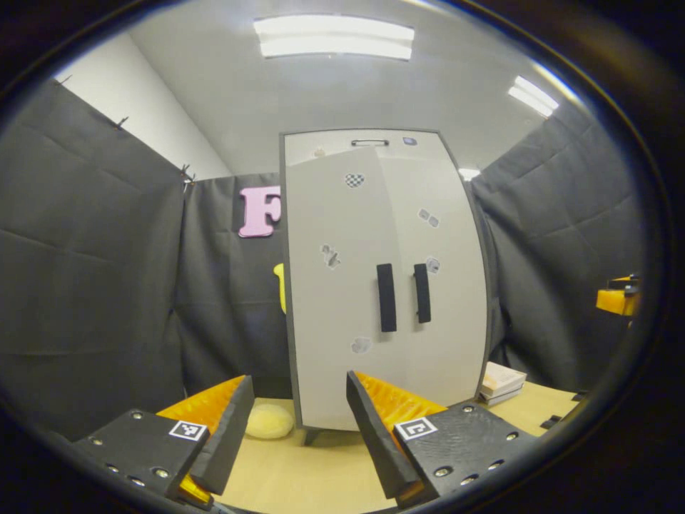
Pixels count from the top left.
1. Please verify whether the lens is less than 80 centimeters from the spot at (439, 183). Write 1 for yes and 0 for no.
1
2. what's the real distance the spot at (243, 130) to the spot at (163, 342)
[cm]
Close to 272.3 centimeters.
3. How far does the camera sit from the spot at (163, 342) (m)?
0.686 meters or so.
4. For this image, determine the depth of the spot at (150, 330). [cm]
Estimated at 63.3 centimeters.
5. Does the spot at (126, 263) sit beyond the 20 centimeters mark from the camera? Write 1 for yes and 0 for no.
1
